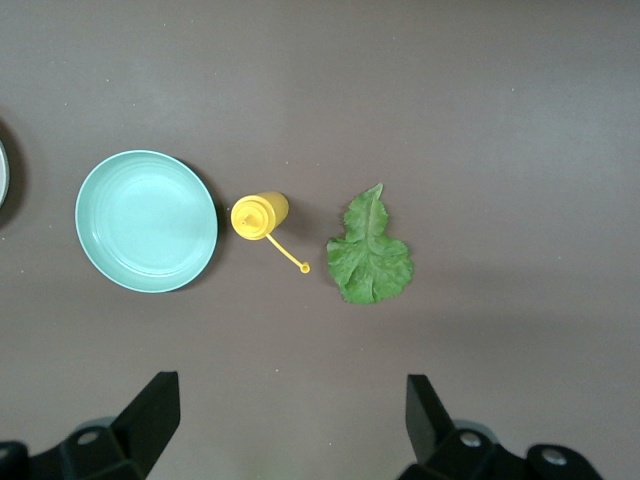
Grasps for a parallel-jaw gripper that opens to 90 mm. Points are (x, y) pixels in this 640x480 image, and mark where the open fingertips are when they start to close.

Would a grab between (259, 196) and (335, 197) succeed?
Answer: No

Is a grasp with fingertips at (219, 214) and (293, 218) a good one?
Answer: Yes

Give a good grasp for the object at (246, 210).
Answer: [[240, 189], [273, 241]]

